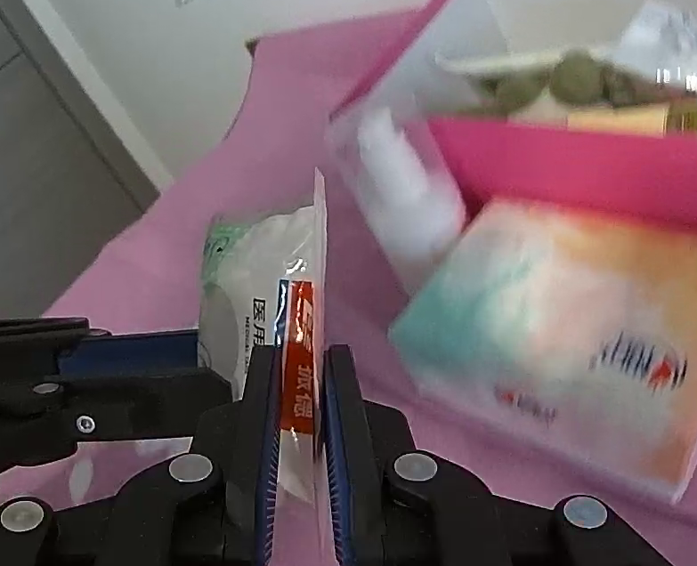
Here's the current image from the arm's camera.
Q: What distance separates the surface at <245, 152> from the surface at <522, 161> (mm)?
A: about 373 millimetres
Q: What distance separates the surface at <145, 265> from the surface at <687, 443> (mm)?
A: about 435 millimetres
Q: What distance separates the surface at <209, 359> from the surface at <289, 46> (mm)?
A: about 531 millimetres
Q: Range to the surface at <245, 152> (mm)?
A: about 532 millimetres
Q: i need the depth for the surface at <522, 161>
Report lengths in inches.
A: about 8.4 inches
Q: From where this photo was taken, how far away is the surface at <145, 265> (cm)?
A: about 46.2 centimetres
